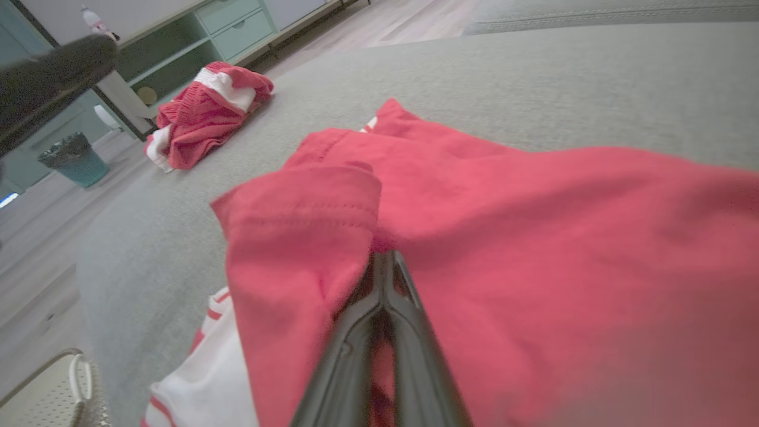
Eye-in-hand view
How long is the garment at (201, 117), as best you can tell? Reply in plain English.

It's 14.7cm long.

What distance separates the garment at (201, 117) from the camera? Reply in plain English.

About 30.3cm from the camera.

